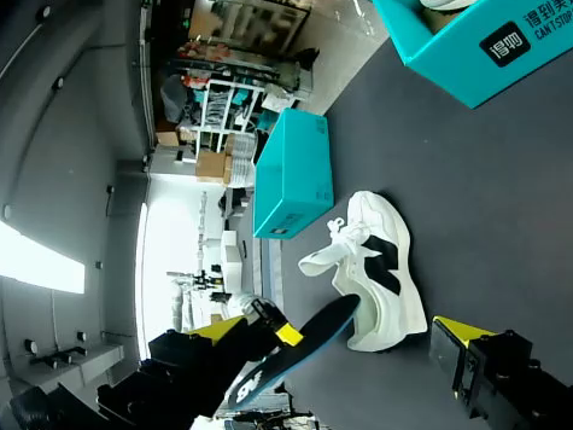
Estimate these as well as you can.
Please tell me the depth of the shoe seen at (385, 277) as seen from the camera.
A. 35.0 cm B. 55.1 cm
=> A.
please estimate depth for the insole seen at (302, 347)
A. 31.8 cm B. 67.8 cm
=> A.
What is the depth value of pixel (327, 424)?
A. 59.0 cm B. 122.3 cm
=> A.
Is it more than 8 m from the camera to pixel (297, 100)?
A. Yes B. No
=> B.
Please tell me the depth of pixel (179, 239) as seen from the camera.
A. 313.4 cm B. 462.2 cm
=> B.
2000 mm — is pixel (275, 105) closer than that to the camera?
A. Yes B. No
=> B.
